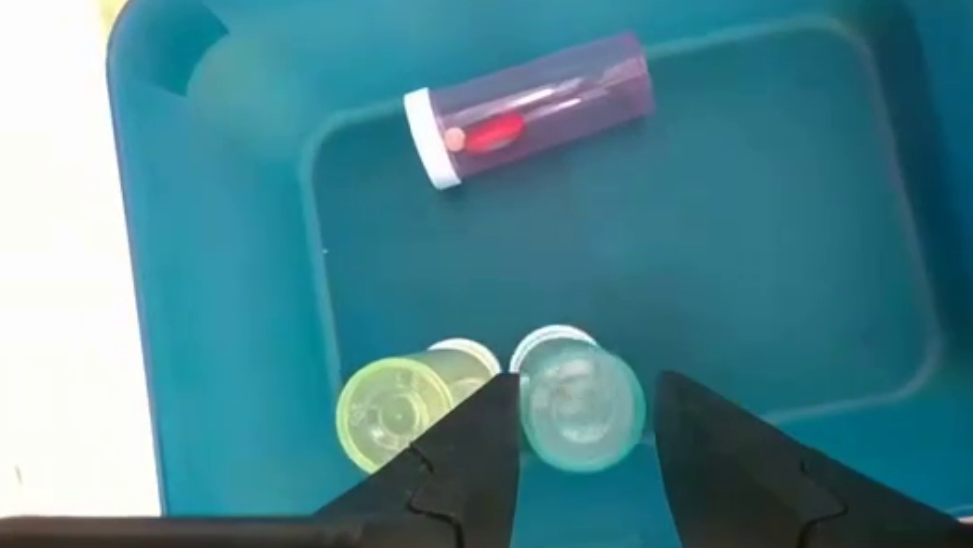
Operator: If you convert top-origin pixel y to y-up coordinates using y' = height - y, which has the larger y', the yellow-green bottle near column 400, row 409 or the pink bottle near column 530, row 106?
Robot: The pink bottle.
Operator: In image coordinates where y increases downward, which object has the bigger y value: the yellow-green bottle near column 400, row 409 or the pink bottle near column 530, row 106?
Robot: The yellow-green bottle.
